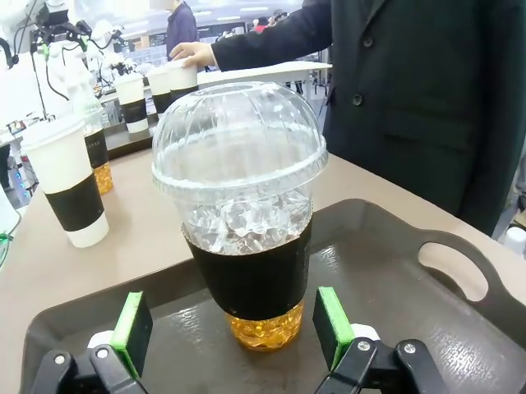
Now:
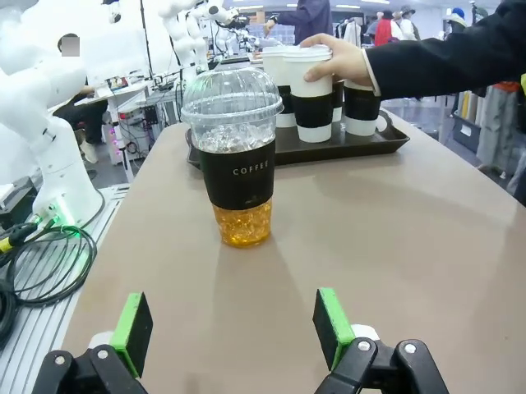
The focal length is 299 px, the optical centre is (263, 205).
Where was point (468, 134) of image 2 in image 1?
hidden
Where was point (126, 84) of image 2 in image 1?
[24, 127]
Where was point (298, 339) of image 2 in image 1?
[118, 222]
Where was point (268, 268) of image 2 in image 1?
[110, 201]
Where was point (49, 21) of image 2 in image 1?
out of view
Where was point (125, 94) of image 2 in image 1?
[24, 137]
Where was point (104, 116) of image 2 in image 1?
[9, 161]
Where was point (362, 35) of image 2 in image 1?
hidden
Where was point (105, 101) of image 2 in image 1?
[8, 146]
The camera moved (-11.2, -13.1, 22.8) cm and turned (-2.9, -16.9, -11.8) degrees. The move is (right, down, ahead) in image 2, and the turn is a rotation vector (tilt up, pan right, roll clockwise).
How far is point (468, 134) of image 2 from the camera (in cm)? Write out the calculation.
Same point in image 1: hidden, so can't triangulate
Estimated depth ≈ 263.8 cm
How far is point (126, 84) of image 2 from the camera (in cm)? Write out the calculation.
Same point in image 1: (24, 127)
Lens distortion: too large to triangulate
Estimated depth ≈ 195.1 cm
